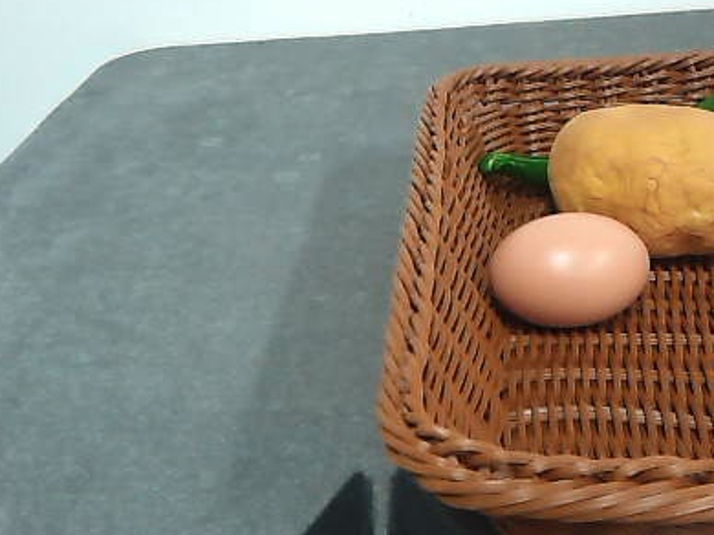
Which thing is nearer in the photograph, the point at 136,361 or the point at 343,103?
the point at 136,361

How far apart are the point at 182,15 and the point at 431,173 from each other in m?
0.447

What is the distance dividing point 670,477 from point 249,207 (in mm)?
309

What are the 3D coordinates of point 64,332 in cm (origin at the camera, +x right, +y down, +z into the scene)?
(-12.9, 2.9, 37.2)

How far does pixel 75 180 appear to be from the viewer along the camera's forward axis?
0.511 metres

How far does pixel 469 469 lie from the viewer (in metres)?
0.203

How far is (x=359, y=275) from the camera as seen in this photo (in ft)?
1.274

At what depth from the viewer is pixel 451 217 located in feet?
1.067

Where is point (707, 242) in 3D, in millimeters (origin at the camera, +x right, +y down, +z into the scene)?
(139, -10, 327)

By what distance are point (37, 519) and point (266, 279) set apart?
0.499 ft

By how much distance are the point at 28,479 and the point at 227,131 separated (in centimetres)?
31.2

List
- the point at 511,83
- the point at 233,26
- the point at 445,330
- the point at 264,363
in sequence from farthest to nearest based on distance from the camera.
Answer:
the point at 233,26 → the point at 511,83 → the point at 264,363 → the point at 445,330

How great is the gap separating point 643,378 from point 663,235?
6.5cm

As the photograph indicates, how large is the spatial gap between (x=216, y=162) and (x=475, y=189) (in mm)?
195

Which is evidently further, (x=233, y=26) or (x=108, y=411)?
(x=233, y=26)

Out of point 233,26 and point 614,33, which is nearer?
point 614,33

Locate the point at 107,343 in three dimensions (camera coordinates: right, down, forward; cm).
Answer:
(-10.8, 3.3, 36.1)

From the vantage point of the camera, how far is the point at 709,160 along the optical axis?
31.8cm

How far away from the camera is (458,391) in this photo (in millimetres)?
261

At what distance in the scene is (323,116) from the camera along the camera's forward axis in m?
0.566

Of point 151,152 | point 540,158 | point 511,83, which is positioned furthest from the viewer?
point 151,152

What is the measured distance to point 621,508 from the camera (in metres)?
0.188

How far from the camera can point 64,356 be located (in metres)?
0.357
